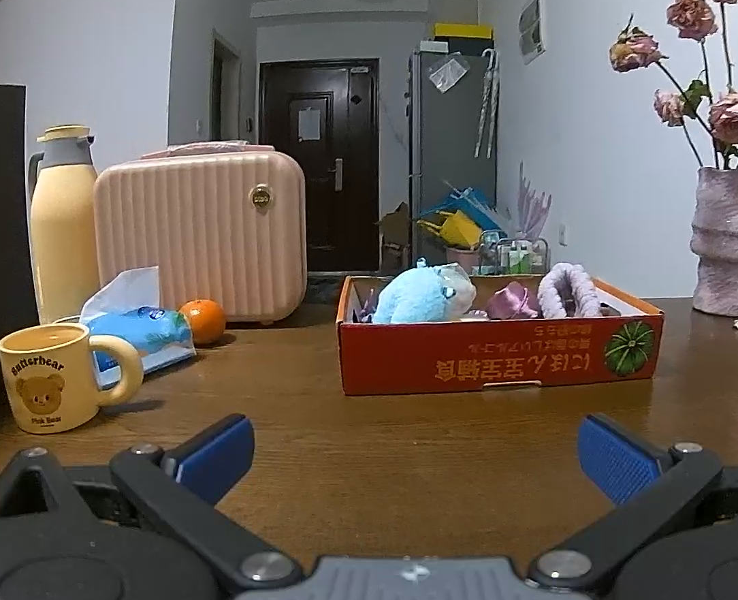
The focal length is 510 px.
Can you see whether the spot at [578, 323] or the spot at [603, 137] is farther from the camera? Use a full sentence. -> In terms of distance to the camera, between the spot at [578, 323] and the spot at [603, 137] the larger belongs to the spot at [603, 137].
What's the camera depth reading for the spot at [556, 233]? Give it in metres. No need to be exact. Use a full sentence. -> The distance from the camera to the spot at [556, 233] is 2.2 metres.
Which object, the spot at [602, 67] or the spot at [63, 329], has more distance to the camera? Use a full sentence. -> As for the spot at [602, 67] and the spot at [63, 329], the farther away is the spot at [602, 67].
depth from camera for the spot at [274, 7]
Give it in metres. No need to be exact. Use a full sentence. -> The depth at the spot at [274, 7] is 4.3 metres.
what depth is the spot at [722, 282] at
Give it in metres. No need to be exact. Use a full sentence. -> The depth at the spot at [722, 282] is 0.7 metres.
